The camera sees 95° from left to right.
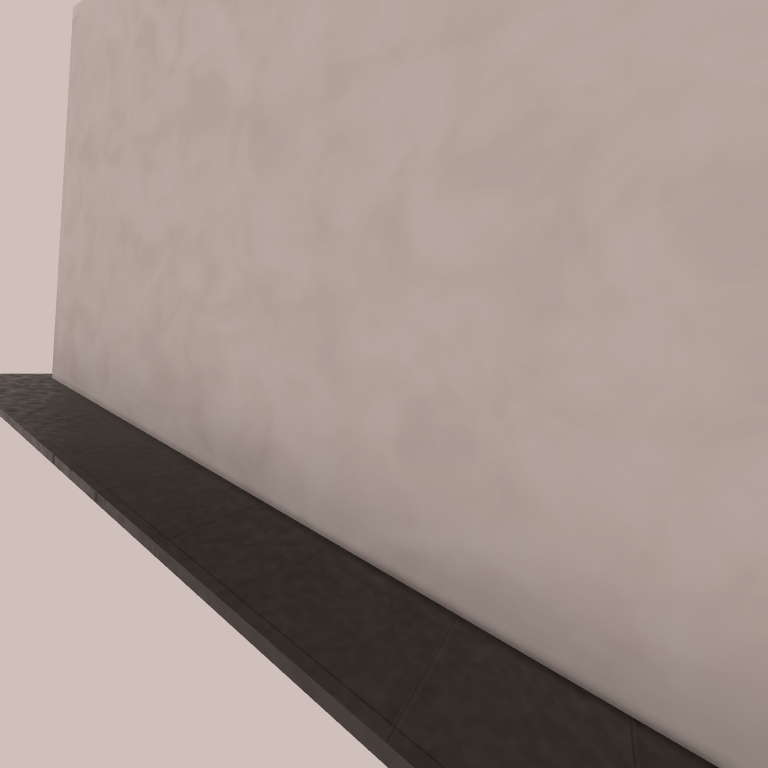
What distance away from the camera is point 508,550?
107.8 cm

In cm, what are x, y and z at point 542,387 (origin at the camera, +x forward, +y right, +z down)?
(101.9, 45.8, 1.0)

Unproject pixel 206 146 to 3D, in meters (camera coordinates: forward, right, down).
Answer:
(1.802, -0.908, -1.215)

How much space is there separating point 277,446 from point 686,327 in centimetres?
147.6

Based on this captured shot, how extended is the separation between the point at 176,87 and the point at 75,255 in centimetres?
153.9

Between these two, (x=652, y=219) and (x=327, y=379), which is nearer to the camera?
(x=652, y=219)

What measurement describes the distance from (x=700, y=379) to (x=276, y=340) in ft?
4.75

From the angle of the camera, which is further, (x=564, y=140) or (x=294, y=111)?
(x=294, y=111)

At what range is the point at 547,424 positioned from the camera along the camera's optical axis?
1.01m

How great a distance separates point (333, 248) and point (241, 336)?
2.126 ft

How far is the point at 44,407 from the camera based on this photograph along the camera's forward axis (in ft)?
7.49

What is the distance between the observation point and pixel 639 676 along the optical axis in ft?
3.00

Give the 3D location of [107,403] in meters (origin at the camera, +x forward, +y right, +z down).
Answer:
(2.438, -1.913, 0.135)

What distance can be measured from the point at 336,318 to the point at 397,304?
0.28 m

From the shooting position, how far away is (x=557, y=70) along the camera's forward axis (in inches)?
38.62

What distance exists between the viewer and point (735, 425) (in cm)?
81.2

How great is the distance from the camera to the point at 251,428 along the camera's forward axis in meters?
1.67

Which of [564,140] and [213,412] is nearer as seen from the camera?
[564,140]

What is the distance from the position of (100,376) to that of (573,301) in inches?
115.95

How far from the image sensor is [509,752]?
78.9cm

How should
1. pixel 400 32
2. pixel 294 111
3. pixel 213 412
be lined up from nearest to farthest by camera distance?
pixel 400 32 → pixel 294 111 → pixel 213 412

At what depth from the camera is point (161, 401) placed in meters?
2.08

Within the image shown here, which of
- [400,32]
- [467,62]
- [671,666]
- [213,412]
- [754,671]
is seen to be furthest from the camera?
[213,412]
